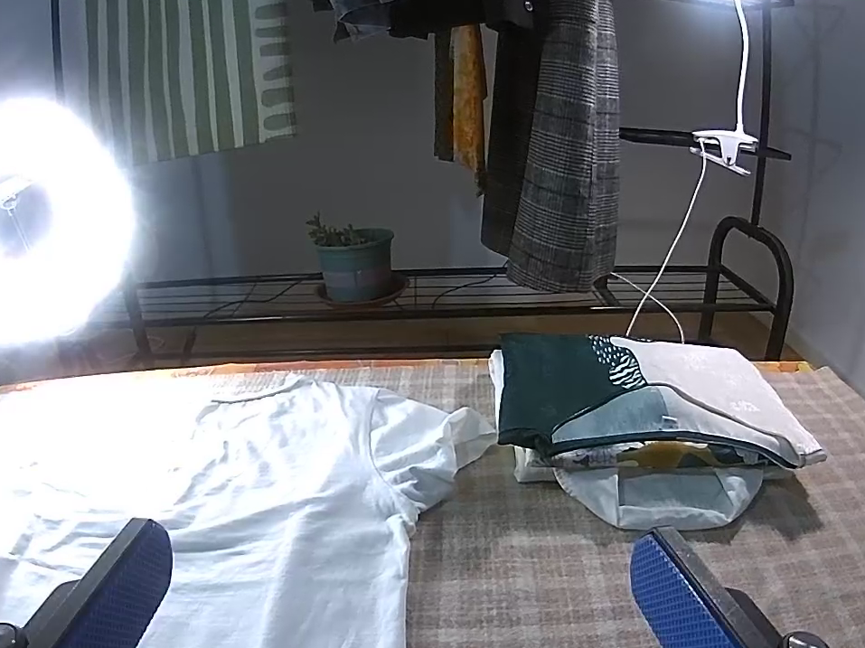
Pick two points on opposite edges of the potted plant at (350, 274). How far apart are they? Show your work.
True size ≈ 14.0 cm
Edge pixels: (350, 225), (350, 301)
Size in pixels = 301 - 225 = 76 px
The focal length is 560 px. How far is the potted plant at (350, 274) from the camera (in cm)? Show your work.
Distance = focal length * true size / size in pixels = 560 * 14.0 / 76 = 103.2 cm
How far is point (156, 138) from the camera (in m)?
0.904
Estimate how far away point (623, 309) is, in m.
0.966
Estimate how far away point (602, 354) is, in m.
0.492
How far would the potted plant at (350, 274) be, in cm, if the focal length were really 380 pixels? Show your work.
Distance = focal length * true size / size in pixels = 380 * 14.0 / 76 = 70.0 cm
